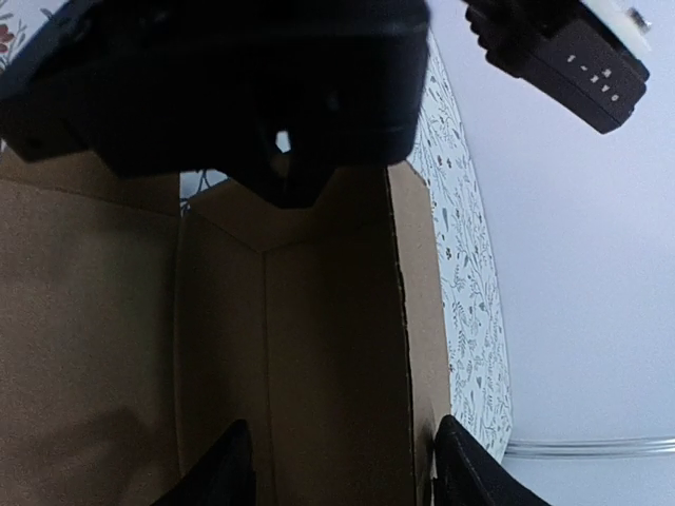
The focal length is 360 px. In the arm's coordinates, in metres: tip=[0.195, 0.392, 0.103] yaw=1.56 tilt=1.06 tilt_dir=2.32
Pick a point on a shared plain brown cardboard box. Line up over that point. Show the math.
Shared plain brown cardboard box: at (293, 322)
Going straight down, the gripper lands at: (204, 398)
Offset right in the image ≈ 0.044 m
Offset up in the image ≈ 0.034 m
Image right, in the arm's axes = (cos(yaw), sin(yaw)) = (cos(1.56), sin(1.56)) = (0.011, 1.000)
Image up, in the arm's axes = (-sin(yaw), cos(yaw)) = (-1.000, 0.011)
Move = offset right * image right + offset up * image up = 0.044 * (0.011, 1.000) + 0.034 * (-1.000, 0.011) = (-0.034, 0.044) m
Goal = tip + move = (0.195, 0.392) + (-0.034, 0.044) = (0.161, 0.436) m
Length of the move = sqrt((-0.034)^2 + 0.044^2) = 0.056 m
Lined up before the move (within 0.02 m)? 0.056 >= 0.02, so no
